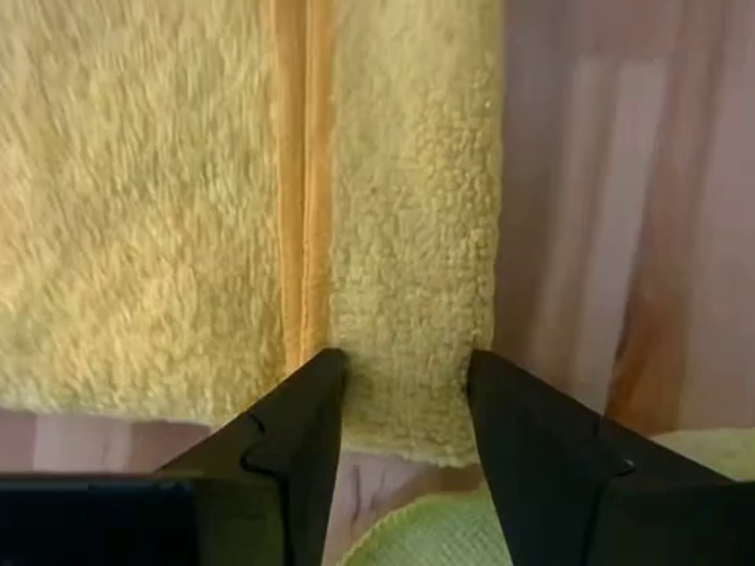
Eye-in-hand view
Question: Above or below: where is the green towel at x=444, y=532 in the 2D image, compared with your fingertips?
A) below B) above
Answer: A) below

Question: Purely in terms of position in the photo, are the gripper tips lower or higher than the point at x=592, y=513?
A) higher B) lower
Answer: A) higher

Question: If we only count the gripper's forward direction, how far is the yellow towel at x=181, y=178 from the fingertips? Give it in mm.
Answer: 15 millimeters.

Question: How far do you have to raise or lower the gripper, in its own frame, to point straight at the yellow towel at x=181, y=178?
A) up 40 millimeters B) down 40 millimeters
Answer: A) up 40 millimeters

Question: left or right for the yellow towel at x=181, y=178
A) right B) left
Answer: B) left

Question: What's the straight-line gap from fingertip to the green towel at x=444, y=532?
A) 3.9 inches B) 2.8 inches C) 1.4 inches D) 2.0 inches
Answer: C) 1.4 inches

